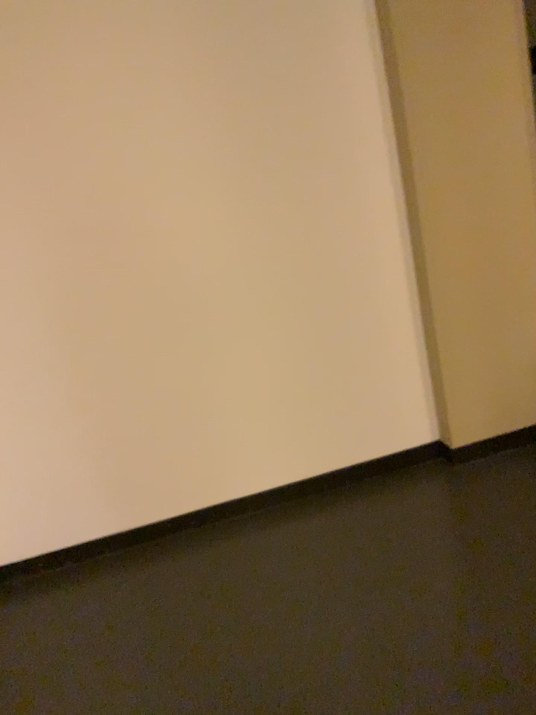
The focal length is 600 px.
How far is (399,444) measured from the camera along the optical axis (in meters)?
2.99

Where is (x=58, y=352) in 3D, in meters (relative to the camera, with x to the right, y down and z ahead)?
(-0.89, 0.01, 2.57)

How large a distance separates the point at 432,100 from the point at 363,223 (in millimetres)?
580

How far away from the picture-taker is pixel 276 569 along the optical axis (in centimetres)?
242

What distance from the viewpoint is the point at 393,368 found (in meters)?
2.91

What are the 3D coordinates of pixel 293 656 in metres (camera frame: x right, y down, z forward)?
(0.09, 0.99, 1.95)

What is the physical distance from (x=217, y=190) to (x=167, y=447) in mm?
1170

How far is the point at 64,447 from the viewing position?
2662 millimetres

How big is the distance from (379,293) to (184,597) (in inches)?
61.8

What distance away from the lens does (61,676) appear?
2.09 meters

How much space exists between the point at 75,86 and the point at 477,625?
2.42 metres

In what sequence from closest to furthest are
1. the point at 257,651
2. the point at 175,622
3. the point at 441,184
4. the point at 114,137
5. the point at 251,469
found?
1. the point at 257,651
2. the point at 175,622
3. the point at 114,137
4. the point at 441,184
5. the point at 251,469

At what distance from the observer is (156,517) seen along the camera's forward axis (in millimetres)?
2832

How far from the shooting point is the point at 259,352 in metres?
2.75

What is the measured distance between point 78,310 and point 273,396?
3.14ft

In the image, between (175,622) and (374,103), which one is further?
(374,103)

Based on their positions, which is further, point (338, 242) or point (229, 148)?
point (338, 242)

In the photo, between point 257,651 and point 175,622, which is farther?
point 175,622

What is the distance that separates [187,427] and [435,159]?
1.62 meters

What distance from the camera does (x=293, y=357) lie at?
280cm

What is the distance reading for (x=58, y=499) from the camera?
271 cm

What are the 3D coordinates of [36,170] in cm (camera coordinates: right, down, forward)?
(-92, -71, 239)

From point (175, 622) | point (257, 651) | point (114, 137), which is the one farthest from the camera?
point (114, 137)
